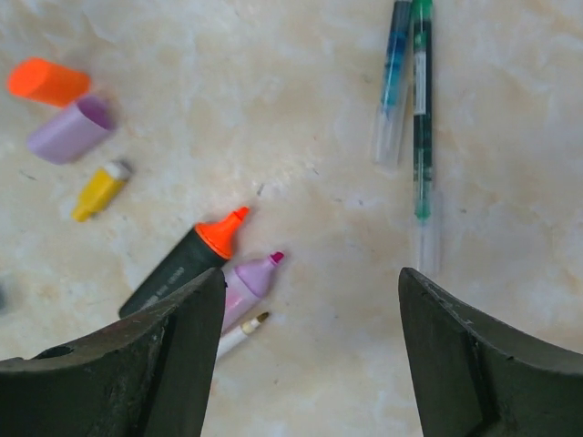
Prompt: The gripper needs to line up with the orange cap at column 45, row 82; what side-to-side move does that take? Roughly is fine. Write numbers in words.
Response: left: one hundred thirty-nine millimetres

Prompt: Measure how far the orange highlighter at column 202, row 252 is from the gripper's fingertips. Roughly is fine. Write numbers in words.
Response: eighty-eight millimetres

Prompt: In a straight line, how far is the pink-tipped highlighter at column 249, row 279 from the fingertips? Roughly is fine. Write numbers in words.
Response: seventy-five millimetres

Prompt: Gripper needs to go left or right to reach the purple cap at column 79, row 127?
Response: left

